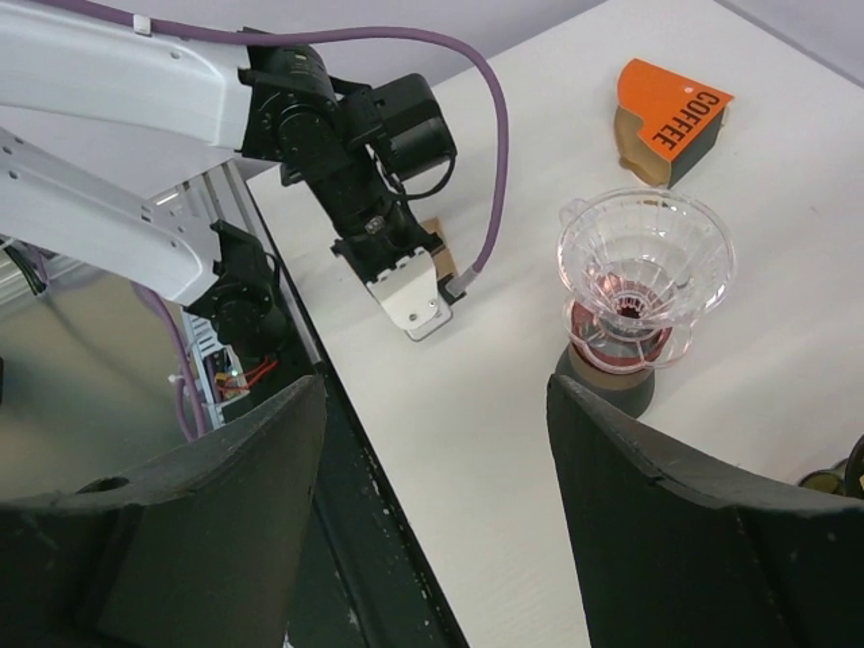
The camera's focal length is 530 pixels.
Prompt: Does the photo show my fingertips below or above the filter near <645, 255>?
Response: below

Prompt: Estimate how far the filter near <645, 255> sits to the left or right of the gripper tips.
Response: right: 14.6 cm

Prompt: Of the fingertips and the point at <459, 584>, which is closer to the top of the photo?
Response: the fingertips

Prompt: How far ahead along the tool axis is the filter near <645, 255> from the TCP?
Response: 18.8 cm

